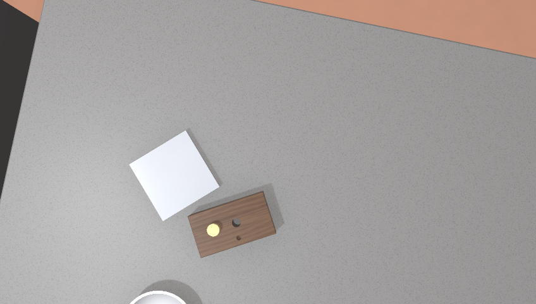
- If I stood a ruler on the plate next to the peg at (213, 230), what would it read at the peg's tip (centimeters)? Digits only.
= 0.9
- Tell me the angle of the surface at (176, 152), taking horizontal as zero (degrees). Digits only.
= 0
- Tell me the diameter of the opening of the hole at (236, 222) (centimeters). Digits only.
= 1.0
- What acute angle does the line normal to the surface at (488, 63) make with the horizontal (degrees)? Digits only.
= 90
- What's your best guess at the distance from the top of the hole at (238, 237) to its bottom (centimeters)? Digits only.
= 0.6
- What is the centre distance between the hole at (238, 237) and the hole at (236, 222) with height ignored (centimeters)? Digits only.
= 1.7
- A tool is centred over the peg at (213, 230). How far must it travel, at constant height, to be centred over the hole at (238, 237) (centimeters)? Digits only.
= 2.9
